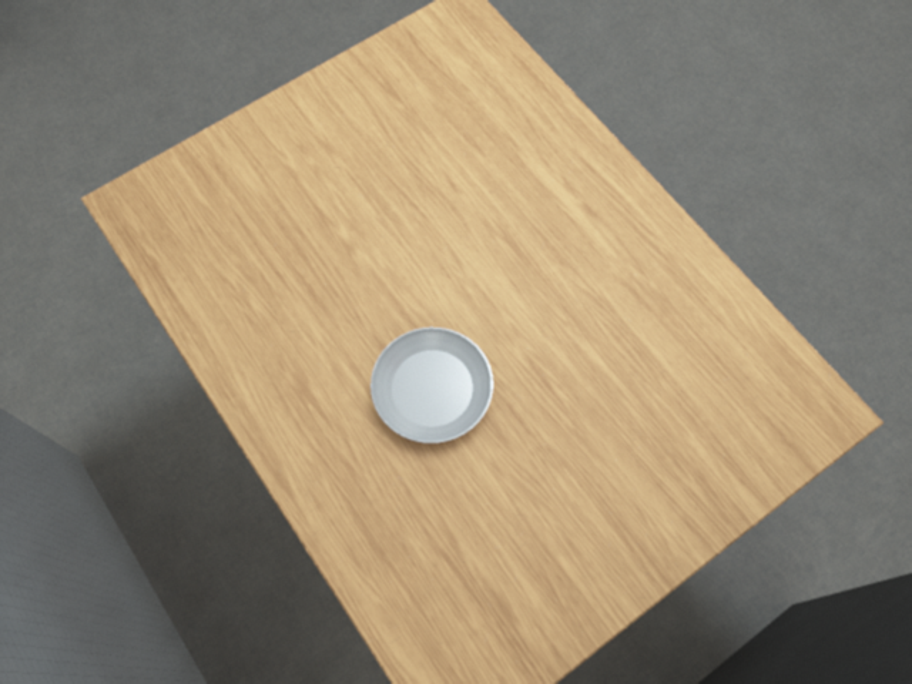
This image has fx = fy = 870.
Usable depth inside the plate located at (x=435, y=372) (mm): 15
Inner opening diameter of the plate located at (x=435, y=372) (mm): 135
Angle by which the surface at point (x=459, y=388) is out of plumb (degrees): 90
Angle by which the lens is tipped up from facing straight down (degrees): 22
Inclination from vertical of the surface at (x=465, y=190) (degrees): 90
